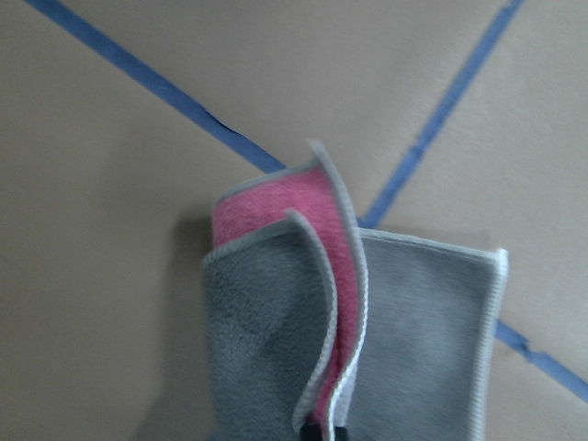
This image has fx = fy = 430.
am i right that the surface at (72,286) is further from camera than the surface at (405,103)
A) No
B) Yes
A
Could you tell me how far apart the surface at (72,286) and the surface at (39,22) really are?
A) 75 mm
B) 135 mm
B
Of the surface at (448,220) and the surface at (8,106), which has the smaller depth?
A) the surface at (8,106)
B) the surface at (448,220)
A
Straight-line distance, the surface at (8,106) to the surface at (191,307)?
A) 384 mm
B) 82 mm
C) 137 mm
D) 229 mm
C
